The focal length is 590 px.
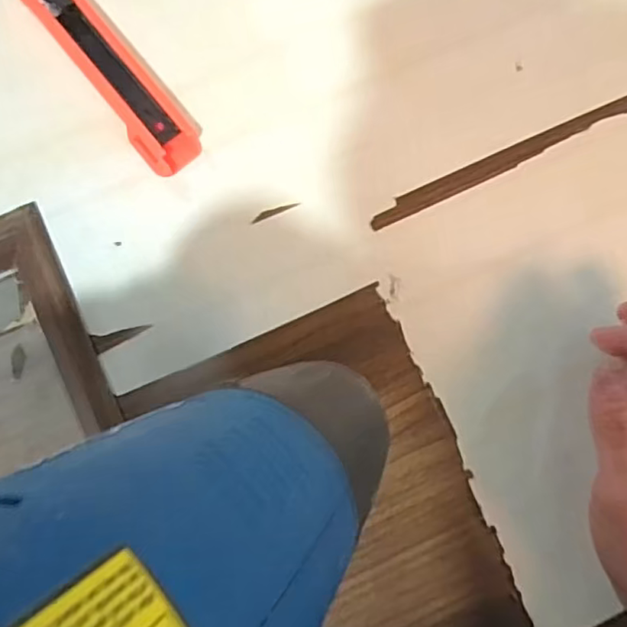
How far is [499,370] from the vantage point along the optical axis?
0.33m

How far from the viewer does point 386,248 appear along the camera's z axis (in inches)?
12.84

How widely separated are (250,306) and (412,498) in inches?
5.06

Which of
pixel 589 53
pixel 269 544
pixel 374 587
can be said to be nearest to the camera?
pixel 269 544

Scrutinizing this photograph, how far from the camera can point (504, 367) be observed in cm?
32.9

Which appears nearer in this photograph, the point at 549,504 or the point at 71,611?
the point at 71,611

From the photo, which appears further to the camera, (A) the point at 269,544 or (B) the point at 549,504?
(B) the point at 549,504

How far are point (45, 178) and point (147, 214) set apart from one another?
0.06 meters

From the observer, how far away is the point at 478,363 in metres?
0.33

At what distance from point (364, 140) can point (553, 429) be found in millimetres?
183

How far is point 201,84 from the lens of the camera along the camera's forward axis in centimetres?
32.3

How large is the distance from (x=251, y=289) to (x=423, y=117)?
0.14 metres

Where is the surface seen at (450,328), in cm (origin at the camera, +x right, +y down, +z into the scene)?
(7.2, 0.7, 32.6)

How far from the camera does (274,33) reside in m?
0.33

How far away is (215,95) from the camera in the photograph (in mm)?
324

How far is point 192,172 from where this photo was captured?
0.32 m

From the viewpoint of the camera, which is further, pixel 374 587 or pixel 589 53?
pixel 589 53

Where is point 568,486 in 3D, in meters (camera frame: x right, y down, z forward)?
(0.129, 0.088, 0.323)

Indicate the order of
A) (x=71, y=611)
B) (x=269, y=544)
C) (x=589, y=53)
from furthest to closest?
(x=589, y=53) > (x=269, y=544) > (x=71, y=611)

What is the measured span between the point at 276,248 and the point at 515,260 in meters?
0.13

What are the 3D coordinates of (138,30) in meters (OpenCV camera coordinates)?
(-0.099, -0.161, 0.322)

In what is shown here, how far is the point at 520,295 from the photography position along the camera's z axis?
1.092 feet

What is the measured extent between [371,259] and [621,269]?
13.4 centimetres
